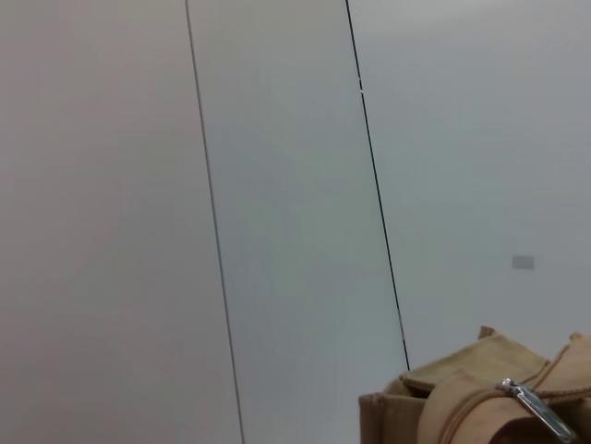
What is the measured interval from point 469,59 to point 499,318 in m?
0.40

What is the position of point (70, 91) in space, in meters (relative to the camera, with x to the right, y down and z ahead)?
(-0.180, -0.110, 0.467)

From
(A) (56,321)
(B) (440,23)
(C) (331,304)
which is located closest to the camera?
(A) (56,321)

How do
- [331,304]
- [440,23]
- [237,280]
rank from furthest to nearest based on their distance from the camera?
[440,23] → [331,304] → [237,280]

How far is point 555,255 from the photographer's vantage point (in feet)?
2.72

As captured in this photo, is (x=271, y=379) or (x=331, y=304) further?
(x=331, y=304)

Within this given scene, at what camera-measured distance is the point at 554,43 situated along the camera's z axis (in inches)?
32.39

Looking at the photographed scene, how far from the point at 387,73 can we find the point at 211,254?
1.759 ft

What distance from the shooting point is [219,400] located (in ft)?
1.70

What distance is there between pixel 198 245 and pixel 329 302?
0.24 metres

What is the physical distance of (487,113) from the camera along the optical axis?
86.9 centimetres

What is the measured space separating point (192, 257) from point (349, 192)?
0.36 m

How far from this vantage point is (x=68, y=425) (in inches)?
15.75

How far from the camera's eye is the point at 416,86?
0.92 meters

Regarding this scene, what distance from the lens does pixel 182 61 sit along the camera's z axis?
59.4 centimetres

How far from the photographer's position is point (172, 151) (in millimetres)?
549

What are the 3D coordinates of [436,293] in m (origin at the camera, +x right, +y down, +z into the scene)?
(0.235, 0.111, 0.904)

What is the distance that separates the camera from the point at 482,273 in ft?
2.87

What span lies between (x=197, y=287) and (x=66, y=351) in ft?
0.47

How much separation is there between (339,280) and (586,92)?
1.446 ft

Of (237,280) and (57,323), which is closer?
(57,323)

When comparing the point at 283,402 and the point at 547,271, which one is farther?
the point at 547,271

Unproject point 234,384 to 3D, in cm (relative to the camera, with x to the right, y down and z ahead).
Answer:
(-5.3, 15.3, 54.0)
